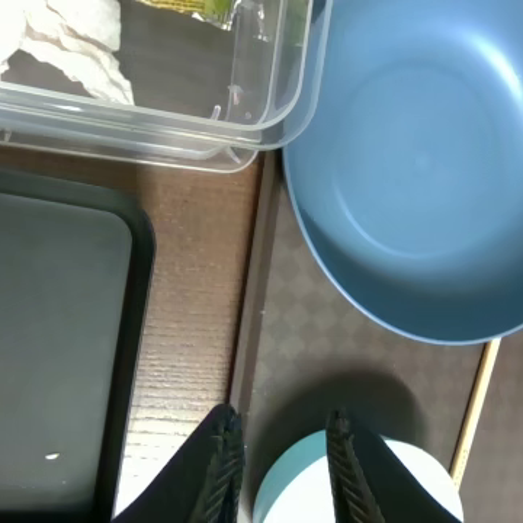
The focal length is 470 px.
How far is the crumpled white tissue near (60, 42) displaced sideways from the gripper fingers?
left: 0.094 m

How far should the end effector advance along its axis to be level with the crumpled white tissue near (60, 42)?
roughly 0.151 m

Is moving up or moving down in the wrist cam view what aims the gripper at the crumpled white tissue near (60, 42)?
up

